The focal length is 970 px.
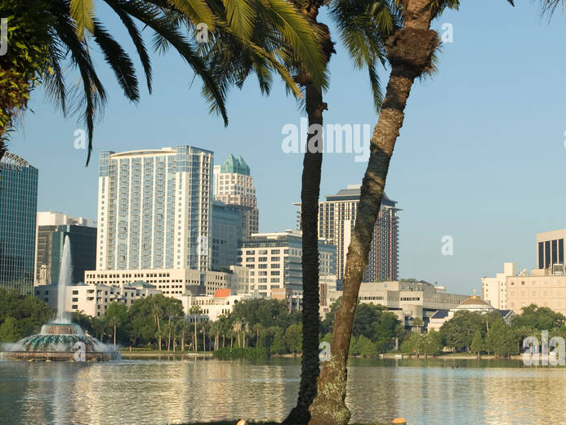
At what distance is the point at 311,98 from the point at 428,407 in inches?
1052

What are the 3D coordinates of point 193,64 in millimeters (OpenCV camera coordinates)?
(-1651, -2732, 17865)

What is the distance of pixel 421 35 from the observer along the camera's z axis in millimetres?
18184

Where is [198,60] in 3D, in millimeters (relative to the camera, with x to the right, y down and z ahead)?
(-1562, -2809, 17874)

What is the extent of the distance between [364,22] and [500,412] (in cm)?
2424

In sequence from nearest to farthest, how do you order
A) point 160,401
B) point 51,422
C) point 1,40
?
point 1,40 → point 51,422 → point 160,401

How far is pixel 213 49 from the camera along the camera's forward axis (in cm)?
2374

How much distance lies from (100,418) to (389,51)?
26.9m

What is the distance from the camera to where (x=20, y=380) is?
77.6 metres

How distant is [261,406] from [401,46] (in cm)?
3079

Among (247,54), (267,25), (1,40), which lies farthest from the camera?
(247,54)

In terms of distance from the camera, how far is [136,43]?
740 inches

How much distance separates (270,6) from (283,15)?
9.5 inches

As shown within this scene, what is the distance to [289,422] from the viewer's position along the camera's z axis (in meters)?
22.8

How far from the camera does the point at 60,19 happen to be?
54.0 feet

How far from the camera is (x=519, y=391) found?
6187 centimetres

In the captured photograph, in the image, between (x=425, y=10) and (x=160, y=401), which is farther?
(x=160, y=401)

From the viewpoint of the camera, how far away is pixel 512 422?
1451 inches

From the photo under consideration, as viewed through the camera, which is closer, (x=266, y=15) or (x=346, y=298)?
(x=266, y=15)

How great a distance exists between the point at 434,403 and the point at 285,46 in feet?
113

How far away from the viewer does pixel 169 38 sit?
17.5m

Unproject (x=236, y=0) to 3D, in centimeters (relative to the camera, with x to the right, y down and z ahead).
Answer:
(-63, -288, 1313)

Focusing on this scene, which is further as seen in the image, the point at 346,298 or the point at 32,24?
the point at 346,298
